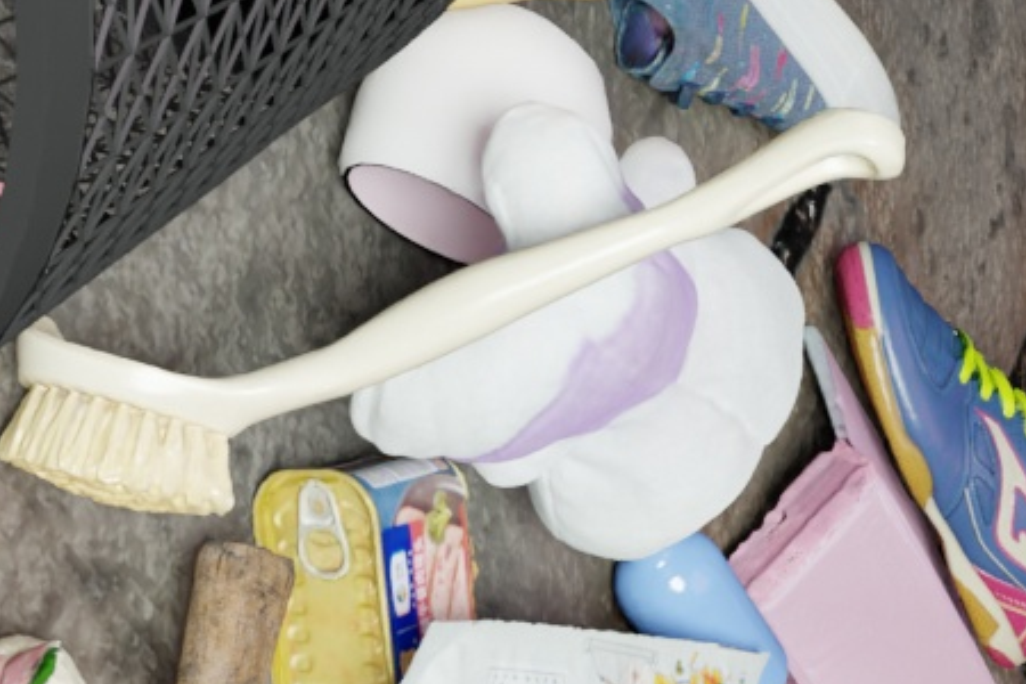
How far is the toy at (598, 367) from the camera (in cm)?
70.4
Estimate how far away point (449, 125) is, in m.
0.704
